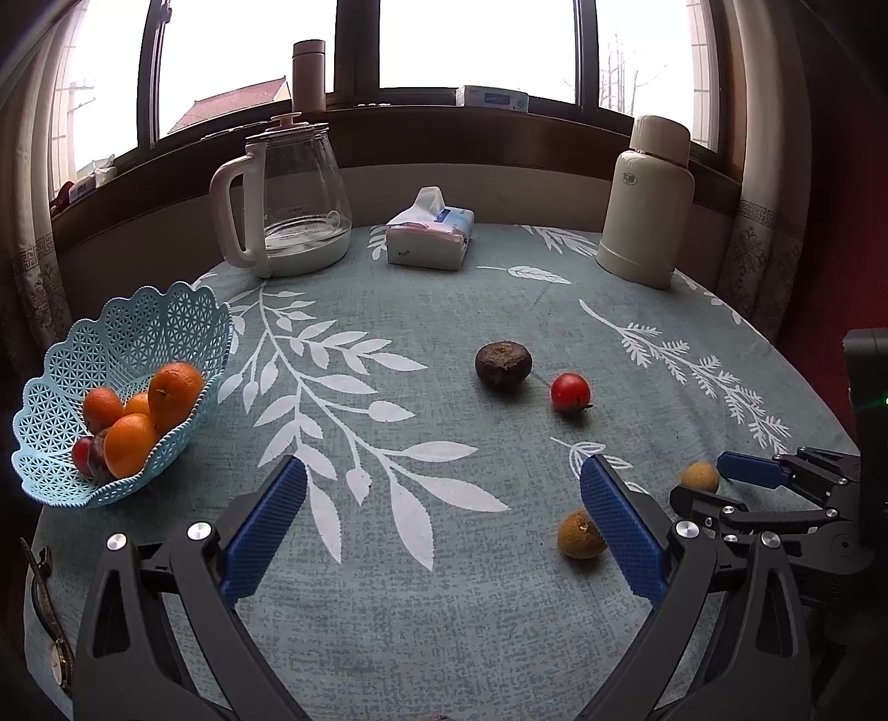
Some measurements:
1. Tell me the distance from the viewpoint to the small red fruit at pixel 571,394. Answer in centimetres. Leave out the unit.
20.9
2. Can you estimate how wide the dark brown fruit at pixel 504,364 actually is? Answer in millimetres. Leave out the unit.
39
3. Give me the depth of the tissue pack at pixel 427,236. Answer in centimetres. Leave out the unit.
37.8
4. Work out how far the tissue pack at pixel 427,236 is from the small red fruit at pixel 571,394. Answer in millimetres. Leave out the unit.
259
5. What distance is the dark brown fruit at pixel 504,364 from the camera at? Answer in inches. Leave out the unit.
8.8
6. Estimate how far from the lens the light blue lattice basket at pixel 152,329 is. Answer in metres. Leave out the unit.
0.224
